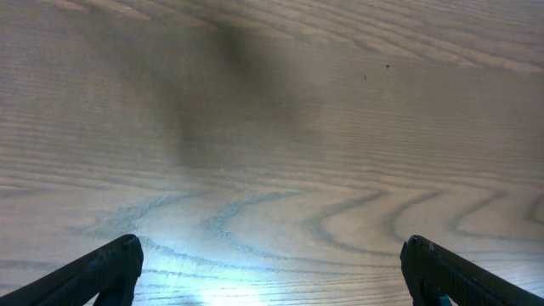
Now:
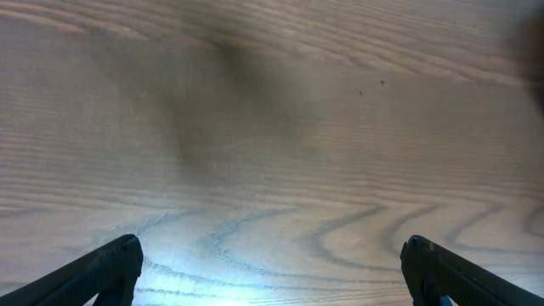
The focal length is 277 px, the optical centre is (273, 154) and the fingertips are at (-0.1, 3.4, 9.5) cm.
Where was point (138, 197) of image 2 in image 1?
[141, 179]
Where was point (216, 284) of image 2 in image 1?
[218, 266]
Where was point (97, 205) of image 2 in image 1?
[99, 185]
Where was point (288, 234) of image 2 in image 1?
[291, 217]
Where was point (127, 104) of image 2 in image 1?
[128, 84]
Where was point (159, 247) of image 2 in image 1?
[161, 229]
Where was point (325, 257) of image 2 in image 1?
[327, 241]
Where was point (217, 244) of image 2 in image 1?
[219, 226]
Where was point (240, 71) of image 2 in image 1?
[243, 53]
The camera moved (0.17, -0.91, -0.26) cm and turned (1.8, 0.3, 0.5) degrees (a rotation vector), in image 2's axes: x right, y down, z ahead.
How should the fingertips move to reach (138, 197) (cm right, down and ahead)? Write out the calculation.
Same point in image 1: (141, 179)
Lens distortion: small
With the camera's turn undone = (141, 179) rotated by (-1.8, -0.3, -0.5) degrees = (139, 189)
Shift in y = 189 - 197 = -8 px, too small to triangulate
Depth by eye ~ 27.6 cm
Right of the camera = (x - centre x) * depth / focal length = (138 - 273) * 27.6 / 277 = -13.5 cm
Down from the camera = (y - centre y) * depth / focal length = (197 - 154) * 27.6 / 277 = 4.3 cm
Offset = (right, down, depth) - fingertips = (-13.5, 4.3, 27.6) - (-0.1, 3.4, 9.5) = (-13.4, 0.9, 18.1) cm
Would closing now pinch that exact spot? no
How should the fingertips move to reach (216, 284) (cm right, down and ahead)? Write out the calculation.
Same point in image 1: (218, 266)
Lens distortion: small
With the camera's turn undone = (218, 266) rotated by (-1.8, -0.3, -0.5) degrees = (217, 277)
Shift in y = 277 - 284 = -7 px, too small to triangulate
Depth by eye ~ 28.3 cm
Right of the camera = (x - centre x) * depth / focal length = (216 - 273) * 28.3 / 277 = -5.8 cm
Down from the camera = (y - centre y) * depth / focal length = (284 - 154) * 28.3 / 277 = 13.3 cm
Offset = (right, down, depth) - fingertips = (-5.8, 13.3, 28.3) - (-0.1, 3.4, 9.5) = (-5.7, 9.9, 18.8) cm
Would closing now pinch that exact spot? no
